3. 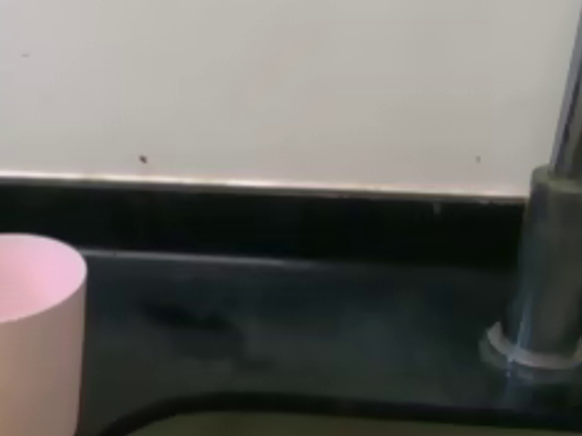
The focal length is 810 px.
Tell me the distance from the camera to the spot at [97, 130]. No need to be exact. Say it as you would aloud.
fifty centimetres
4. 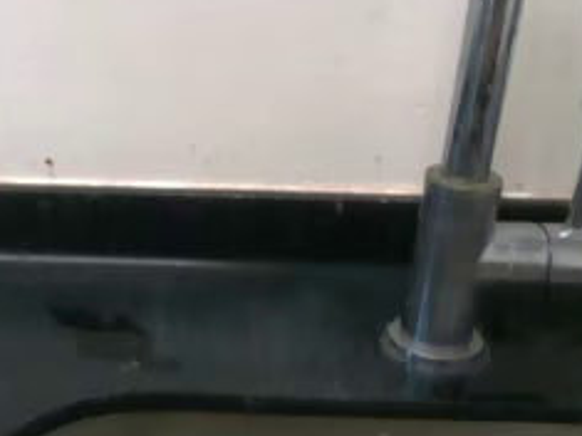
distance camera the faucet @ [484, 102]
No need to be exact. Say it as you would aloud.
thirty-nine centimetres
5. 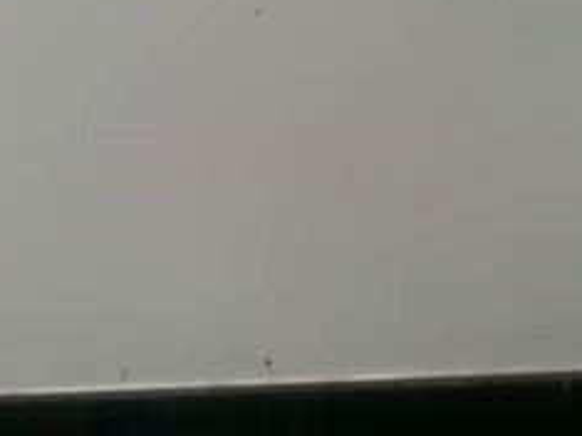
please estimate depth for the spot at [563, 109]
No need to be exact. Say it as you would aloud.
forty-eight centimetres
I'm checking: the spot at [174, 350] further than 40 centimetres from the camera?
yes
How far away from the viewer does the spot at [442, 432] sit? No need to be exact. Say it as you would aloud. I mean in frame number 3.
thirty-nine centimetres
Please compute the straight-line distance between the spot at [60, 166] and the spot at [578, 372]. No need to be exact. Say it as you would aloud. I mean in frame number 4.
thirty-one centimetres
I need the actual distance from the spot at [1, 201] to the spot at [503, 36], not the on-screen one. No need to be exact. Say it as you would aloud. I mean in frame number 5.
thirty-two centimetres
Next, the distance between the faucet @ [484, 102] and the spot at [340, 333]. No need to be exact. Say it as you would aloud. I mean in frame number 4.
fourteen centimetres
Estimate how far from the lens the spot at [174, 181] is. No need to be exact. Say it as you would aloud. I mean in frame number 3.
fifty-one centimetres
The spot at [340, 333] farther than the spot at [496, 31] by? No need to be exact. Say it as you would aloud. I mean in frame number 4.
seven centimetres
